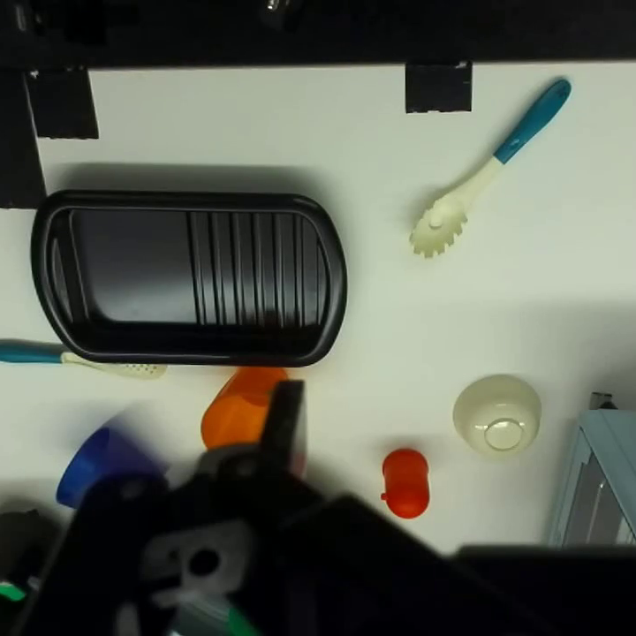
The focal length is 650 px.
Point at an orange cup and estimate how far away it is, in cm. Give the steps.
Position in the image: (233, 418)
Opposite edges: (222, 446), (259, 367)
Span in the image = √((259 − 222)² + (446 − 367)²) = 87 px
Actual span ≈ 7.4 cm
Distance = focal length × actual span / span in the image = 650 × 7.4 / 87 = 55.3 cm
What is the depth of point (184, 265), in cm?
55.1
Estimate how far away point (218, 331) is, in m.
0.573
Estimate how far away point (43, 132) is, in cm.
50.7
